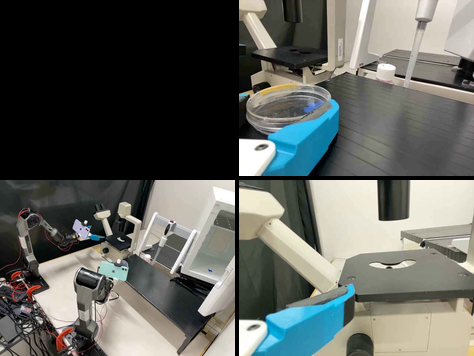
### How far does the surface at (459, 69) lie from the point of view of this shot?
0.498 m

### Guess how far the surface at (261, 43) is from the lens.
0.490 m

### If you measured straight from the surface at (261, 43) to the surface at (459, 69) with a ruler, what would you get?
0.591 m

